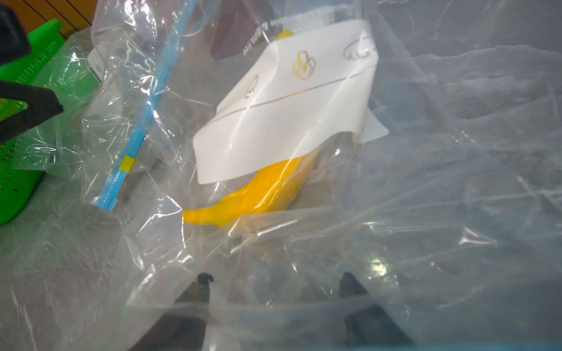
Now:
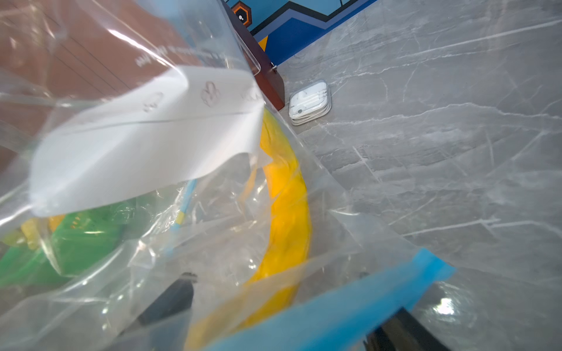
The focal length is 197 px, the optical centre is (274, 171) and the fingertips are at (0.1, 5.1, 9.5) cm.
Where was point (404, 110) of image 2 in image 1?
[437, 49]
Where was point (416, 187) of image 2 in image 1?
[453, 145]
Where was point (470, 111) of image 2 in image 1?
[526, 55]
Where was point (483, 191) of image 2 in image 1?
[545, 154]
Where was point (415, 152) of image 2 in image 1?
[452, 102]
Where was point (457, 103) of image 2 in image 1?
[508, 45]
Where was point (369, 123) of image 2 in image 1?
[389, 62]
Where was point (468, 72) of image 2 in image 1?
[522, 9]
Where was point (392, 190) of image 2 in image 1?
[421, 147]
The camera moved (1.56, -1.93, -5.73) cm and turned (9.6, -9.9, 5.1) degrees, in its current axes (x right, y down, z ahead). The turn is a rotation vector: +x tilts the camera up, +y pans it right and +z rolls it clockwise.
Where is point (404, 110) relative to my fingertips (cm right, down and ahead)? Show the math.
In image 1: (437, 49)
Lens distortion: small
Without the rotation = (437, 49) rotated by (-9.6, 9.9, -5.1) degrees = (471, 59)
Parallax in x = 471 - 404 = 67 px
Pixels from centre = 471 - 274 = 197 px
Depth = (focal length * move right - pixels from centre * move ahead) / parallax = (197 * 1.56 - 197 * (-5.73)) / 67 = (307.32 - (-1128.81)) / 67 = 1436.13 / 67 = 21.4 cm
Right of the camera: about 14.1 cm
Down from the camera: about -6.2 cm
Offset = (right, down, depth) - fingertips = (14.1, -6.2, 21.4) - (0.1, 5.1, 9.5) = (14.0, -11.3, 11.9) cm
Between the fingers? no
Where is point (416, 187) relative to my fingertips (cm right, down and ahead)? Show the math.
In image 1: (453, 145)
Lens distortion: small
Without the rotation = (453, 145) rotated by (-9.6, 9.9, -5.1) degrees = (521, 156)
Parallax in x = 521 - 416 = 105 px
Pixels from centre = 521 - 274 = 247 px
Depth = (focal length * move right - pixels from centre * move ahead) / parallax = (197 * 1.56 - 247 * (-5.73)) / 105 = (307.32 - (-1415.31)) / 105 = 1722.63 / 105 = 16.4 cm
Right of the camera = (x - centre x) * depth / focal length = (416 - 274) * 16.4 / 197 = 11.8 cm
Down from the camera = (y - centre y) * depth / focal length = (187 - 171) * 16.4 / 197 = 1.3 cm
Offset = (right, down, depth) - fingertips = (11.8, 1.3, 16.4) - (0.1, 5.1, 9.5) = (11.7, -3.8, 6.9) cm
Between the fingers? no
